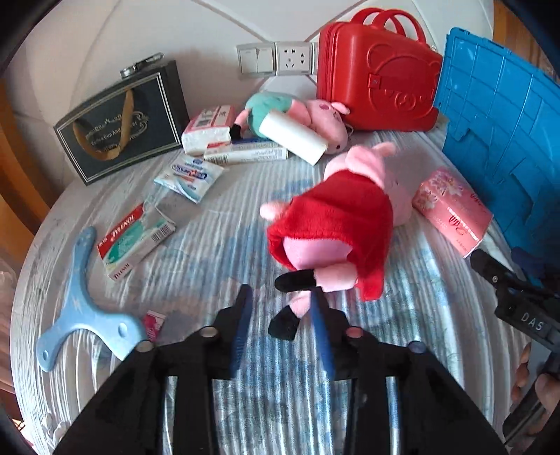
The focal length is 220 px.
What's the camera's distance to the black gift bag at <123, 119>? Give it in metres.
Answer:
0.259
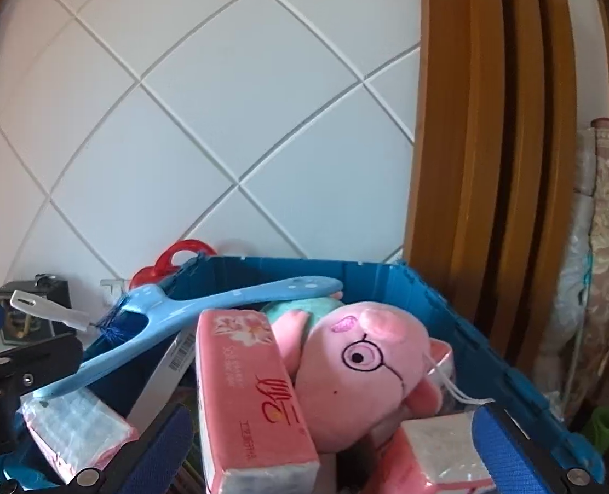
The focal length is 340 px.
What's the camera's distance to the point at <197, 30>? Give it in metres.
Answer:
0.744
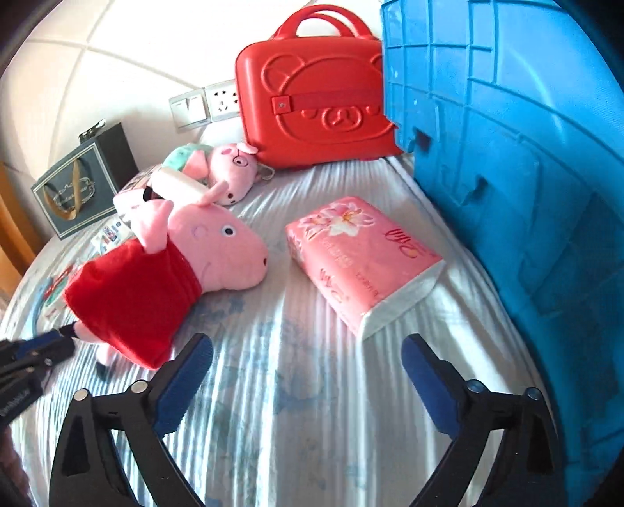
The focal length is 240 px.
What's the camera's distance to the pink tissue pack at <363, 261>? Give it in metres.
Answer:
0.176
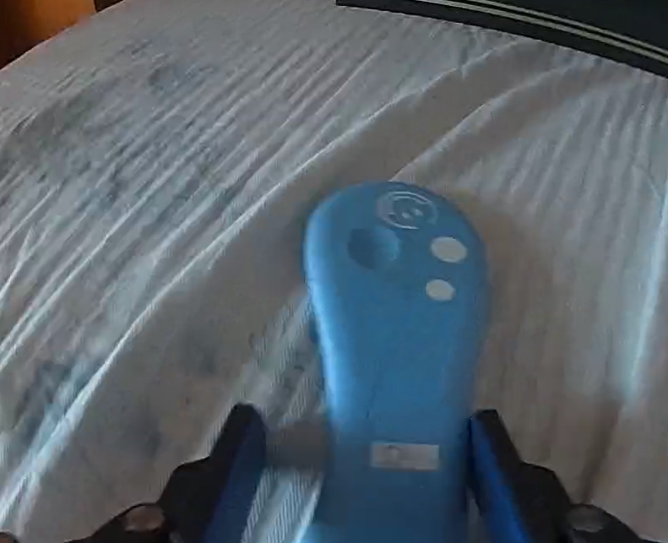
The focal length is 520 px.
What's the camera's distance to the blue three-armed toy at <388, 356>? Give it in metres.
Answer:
0.125
